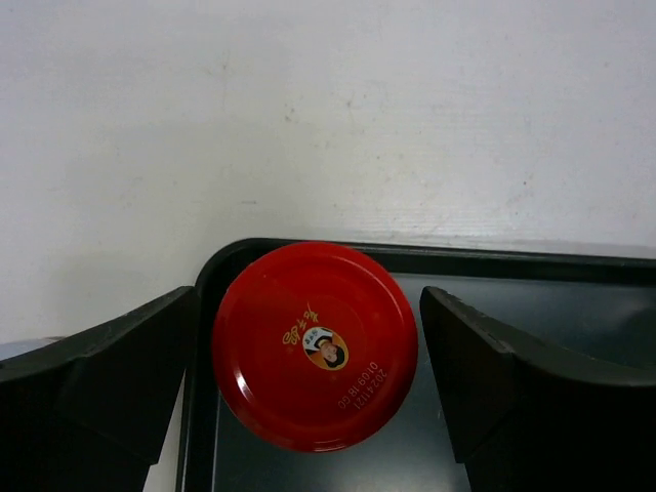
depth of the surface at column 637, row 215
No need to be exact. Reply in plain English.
It's roughly 28 cm from the lens.
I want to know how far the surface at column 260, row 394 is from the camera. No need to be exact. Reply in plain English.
It's 12 cm away.
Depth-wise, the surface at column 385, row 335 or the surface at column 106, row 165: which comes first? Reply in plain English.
The surface at column 385, row 335 is closest.
